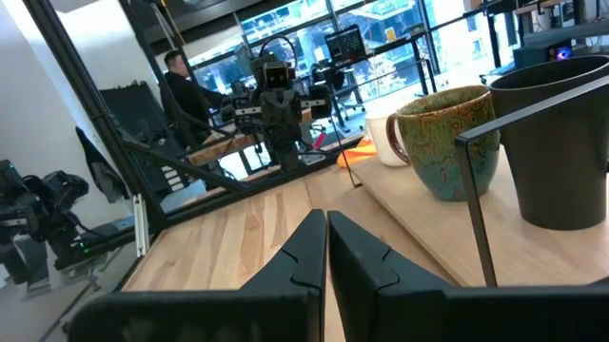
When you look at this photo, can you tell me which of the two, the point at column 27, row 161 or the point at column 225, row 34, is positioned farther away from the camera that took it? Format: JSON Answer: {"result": "point at column 225, row 34"}
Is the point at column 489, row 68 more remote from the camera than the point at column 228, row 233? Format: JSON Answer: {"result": true}
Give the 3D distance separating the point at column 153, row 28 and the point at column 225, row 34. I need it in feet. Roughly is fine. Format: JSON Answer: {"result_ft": 3}
